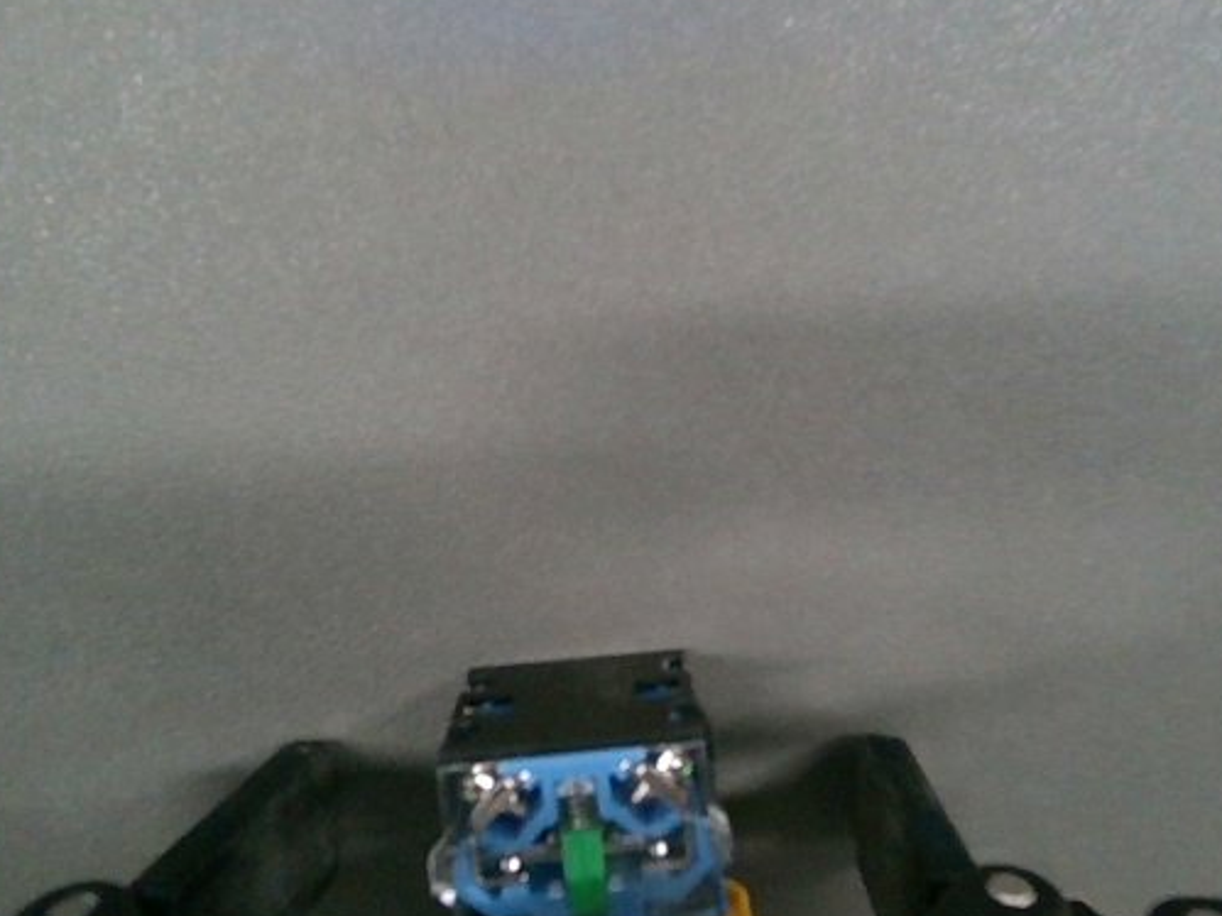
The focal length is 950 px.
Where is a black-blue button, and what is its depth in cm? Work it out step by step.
Pixel: (576, 868)
Edges: (433, 851), (728, 832)
Apparent size = √((728 − 433)² + (851 − 832)²) = 296 px
Actual size ≈ 3.8 cm
Depth = focal length × actual size / apparent size = 950 × 3.8 / 296 = 12.2 cm
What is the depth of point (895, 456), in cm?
13.8
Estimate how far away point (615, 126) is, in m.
0.13
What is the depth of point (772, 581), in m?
0.14
